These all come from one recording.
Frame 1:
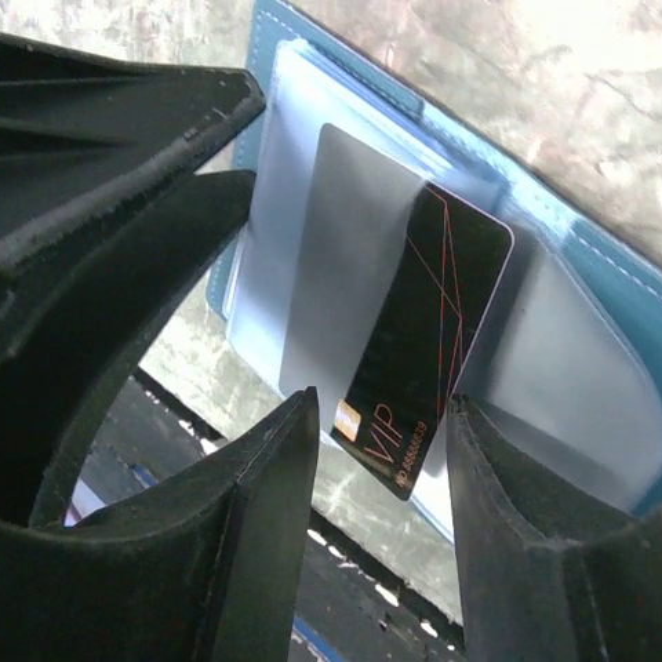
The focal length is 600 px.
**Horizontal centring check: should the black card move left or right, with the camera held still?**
left

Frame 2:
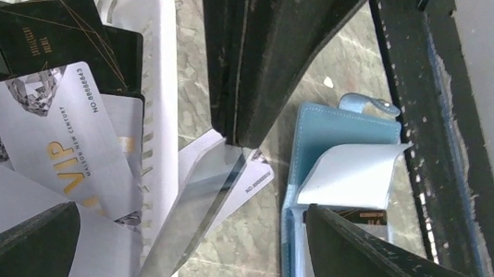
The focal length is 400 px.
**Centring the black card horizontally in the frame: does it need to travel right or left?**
right

